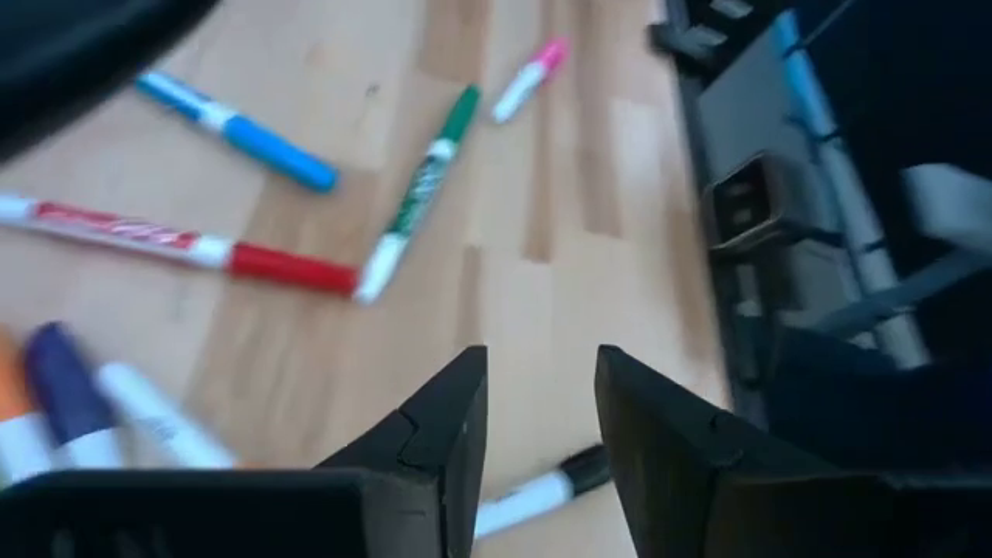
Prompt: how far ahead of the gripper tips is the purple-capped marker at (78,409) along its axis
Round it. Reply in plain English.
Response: The fingertips would draw even with the purple-capped marker at (78,409) after a forward move of 1 inch.

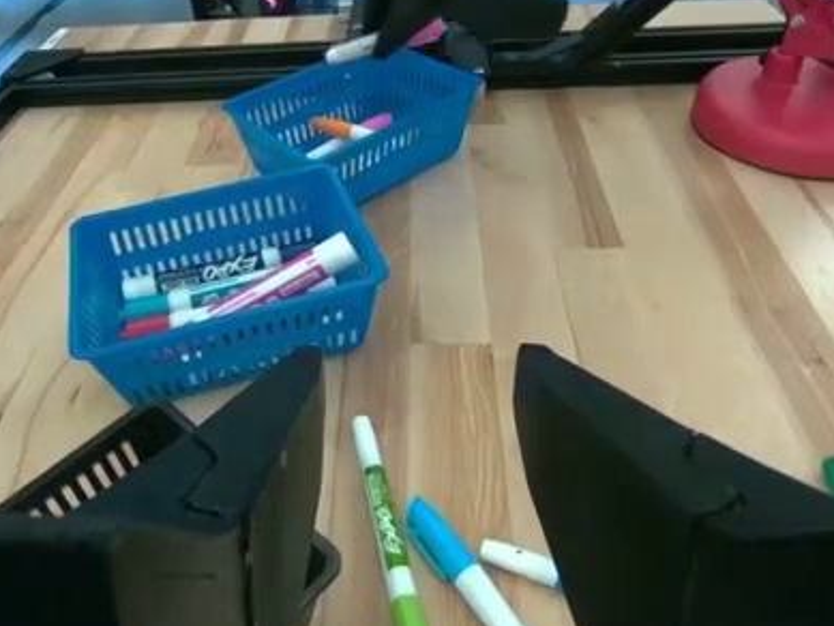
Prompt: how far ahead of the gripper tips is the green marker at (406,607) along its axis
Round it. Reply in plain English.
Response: The fingertips would draw even with the green marker at (406,607) after a forward move of 4 inches.

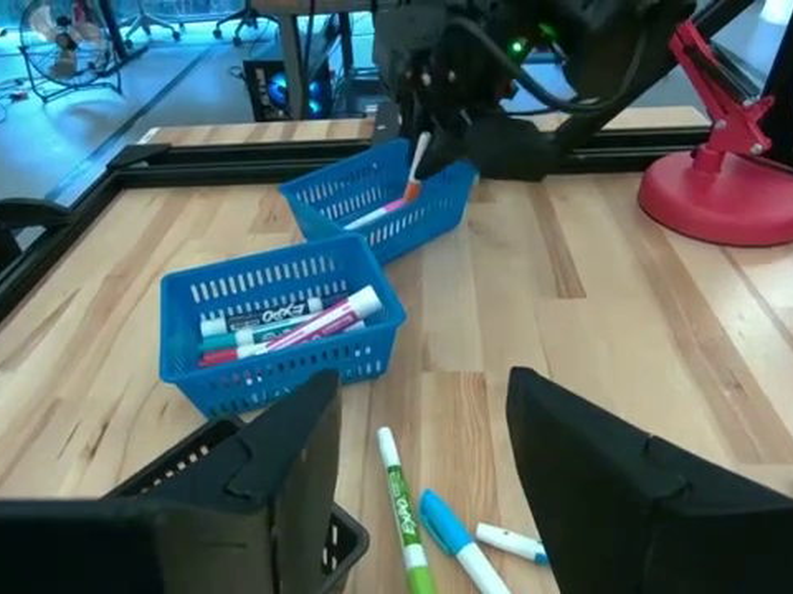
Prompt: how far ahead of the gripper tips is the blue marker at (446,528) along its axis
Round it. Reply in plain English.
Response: The fingertips would draw even with the blue marker at (446,528) after a forward move of 5 inches.

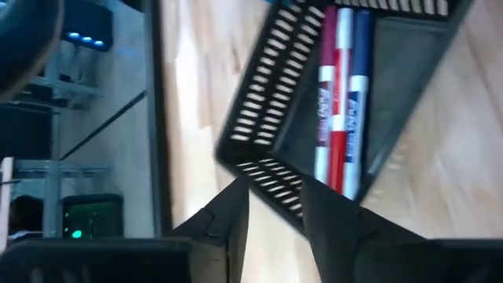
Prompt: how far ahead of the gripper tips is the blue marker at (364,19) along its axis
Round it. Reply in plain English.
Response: The fingertips would draw even with the blue marker at (364,19) after a forward move of 4 inches.

